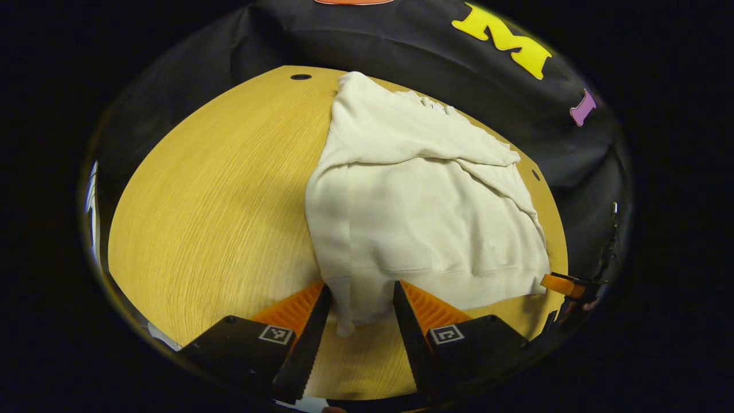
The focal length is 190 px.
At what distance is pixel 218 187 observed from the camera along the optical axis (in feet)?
0.481

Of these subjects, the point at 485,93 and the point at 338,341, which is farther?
the point at 485,93

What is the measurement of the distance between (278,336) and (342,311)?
74mm

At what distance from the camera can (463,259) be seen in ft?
0.556

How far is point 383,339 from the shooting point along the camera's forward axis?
0.122 m

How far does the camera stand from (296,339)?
0.062 metres

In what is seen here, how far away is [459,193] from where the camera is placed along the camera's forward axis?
21.2cm

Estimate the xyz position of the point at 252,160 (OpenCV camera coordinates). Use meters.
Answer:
(-0.128, -0.064, 0.172)

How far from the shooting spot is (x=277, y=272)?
130 mm

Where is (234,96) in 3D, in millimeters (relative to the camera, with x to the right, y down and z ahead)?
(-285, -281, 244)

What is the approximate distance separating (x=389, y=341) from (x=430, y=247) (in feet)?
0.360

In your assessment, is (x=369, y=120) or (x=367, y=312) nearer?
(x=367, y=312)

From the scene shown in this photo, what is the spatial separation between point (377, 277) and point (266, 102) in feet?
1.131

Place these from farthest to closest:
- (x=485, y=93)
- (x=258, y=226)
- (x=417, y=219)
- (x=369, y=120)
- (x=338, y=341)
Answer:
1. (x=485, y=93)
2. (x=369, y=120)
3. (x=417, y=219)
4. (x=258, y=226)
5. (x=338, y=341)

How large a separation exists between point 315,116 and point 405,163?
0.506 ft

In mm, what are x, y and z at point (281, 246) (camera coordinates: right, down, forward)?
(-71, 35, 141)

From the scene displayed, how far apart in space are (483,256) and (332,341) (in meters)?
0.181

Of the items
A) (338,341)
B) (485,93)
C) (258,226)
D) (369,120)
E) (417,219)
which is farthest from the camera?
(485,93)

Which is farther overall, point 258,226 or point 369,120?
point 369,120

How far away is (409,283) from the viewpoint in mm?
134

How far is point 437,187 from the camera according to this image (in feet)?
0.693

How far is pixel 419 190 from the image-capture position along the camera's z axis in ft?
0.657

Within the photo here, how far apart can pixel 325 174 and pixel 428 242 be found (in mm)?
129
